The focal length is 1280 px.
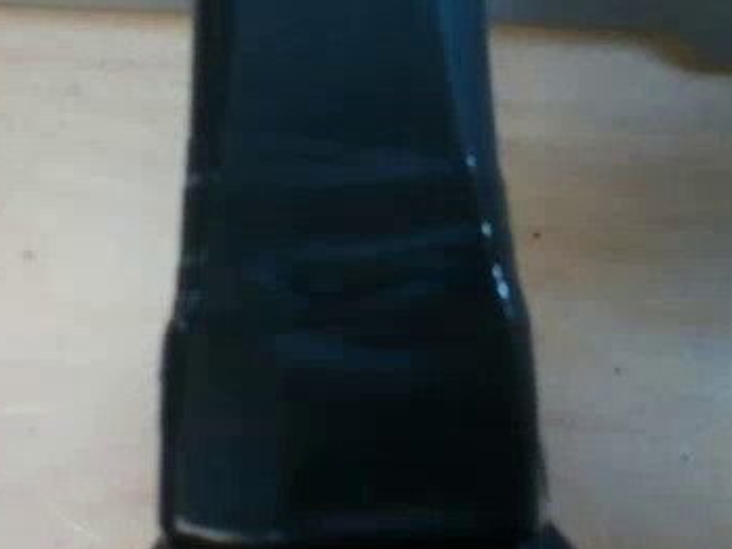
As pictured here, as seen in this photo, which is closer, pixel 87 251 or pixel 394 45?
pixel 394 45

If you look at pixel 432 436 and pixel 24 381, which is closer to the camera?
pixel 432 436

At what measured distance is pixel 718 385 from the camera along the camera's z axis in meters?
0.241

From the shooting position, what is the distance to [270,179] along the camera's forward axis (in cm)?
9.6

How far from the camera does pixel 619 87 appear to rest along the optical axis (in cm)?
25.1

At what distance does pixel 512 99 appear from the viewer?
250 mm

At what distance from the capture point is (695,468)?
0.238 meters

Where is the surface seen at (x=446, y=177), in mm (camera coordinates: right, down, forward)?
(6, -7, 99)

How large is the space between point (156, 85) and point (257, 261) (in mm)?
163

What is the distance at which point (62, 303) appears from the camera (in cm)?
24.2

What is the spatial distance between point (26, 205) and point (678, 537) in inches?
5.39

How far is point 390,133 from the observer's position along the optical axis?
3.88 inches

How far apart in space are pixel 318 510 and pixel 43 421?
0.522ft

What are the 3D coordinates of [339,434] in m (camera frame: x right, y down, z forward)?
(-0.002, 0.012, 0.092)

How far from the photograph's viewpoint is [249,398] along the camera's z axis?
9.2 cm

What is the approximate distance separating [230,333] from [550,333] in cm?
15.6

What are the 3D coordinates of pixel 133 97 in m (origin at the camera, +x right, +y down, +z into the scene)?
(-0.045, -0.034, 0.250)

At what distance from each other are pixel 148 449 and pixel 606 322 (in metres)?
0.089

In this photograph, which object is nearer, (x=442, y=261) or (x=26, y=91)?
(x=442, y=261)

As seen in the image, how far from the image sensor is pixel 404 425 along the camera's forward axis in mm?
93

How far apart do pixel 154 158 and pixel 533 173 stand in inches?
2.87
